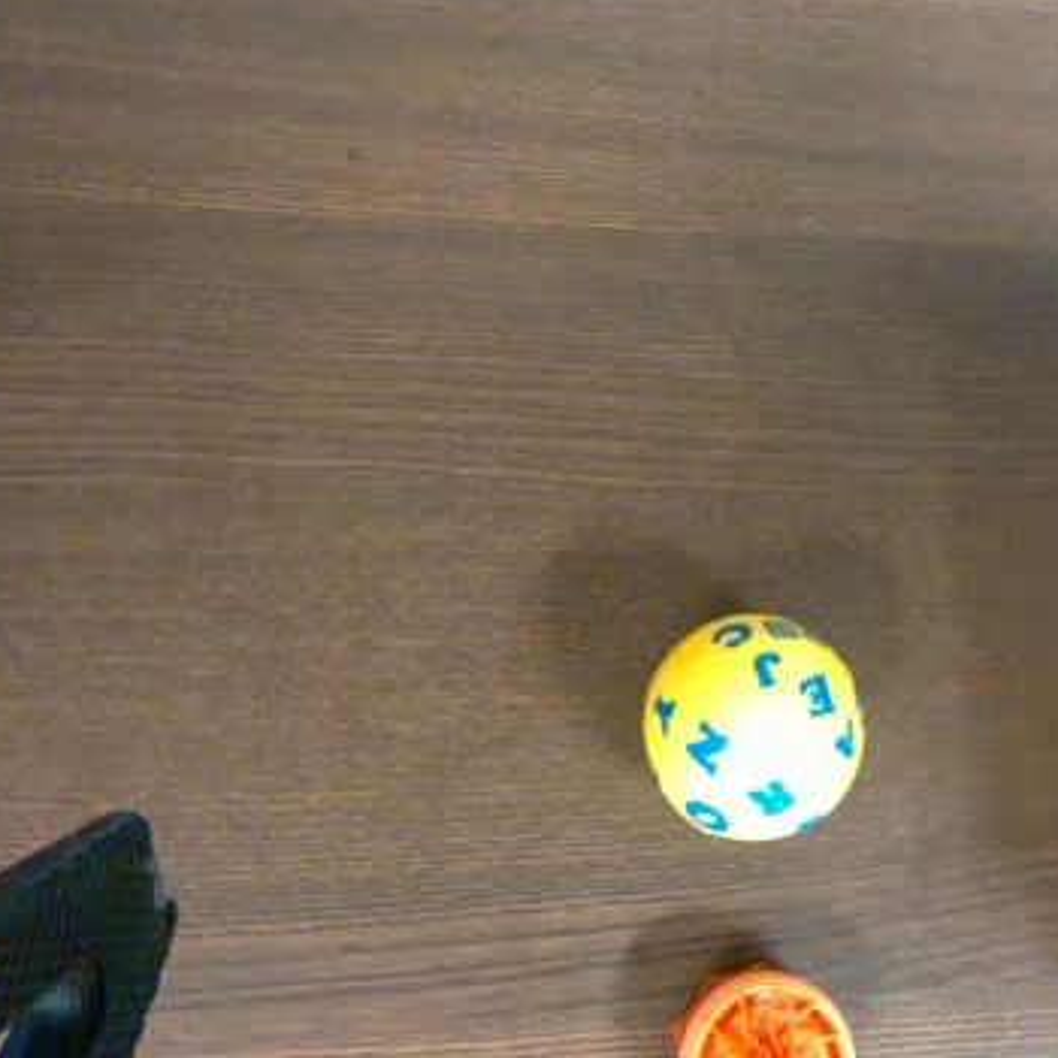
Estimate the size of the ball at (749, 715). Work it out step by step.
Real span ≈ 6.3 cm
Endpoints: (721, 621), (786, 836)
Apparent span = √((786 − 721)² + (836 − 621)²) = 225 px
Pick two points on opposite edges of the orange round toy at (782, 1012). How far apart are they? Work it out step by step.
Real span ≈ 4.4 cm
Endpoints: (690, 1012), (838, 1012)
Apparent span = 838 − 690 = 148 px
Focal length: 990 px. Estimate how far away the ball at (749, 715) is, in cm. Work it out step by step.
Depth = focal length × real span / apparent span = 990 × 6.3 / 225 = 27.7 cm
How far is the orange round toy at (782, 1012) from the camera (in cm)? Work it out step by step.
Depth = focal length × real span / apparent span = 990 × 4.4 / 148 = 29.4 cm
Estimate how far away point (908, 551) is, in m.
0.36
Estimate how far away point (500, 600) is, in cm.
33.6
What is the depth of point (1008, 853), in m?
0.34
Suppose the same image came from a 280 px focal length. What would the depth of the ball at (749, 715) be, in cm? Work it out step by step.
Depth = focal length × real span / apparent span = 280 × 6.3 / 225 = 7.8 cm
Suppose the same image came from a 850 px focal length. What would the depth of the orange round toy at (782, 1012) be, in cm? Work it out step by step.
Depth = focal length × real span / apparent span = 850 × 4.4 / 148 = 25.3 cm
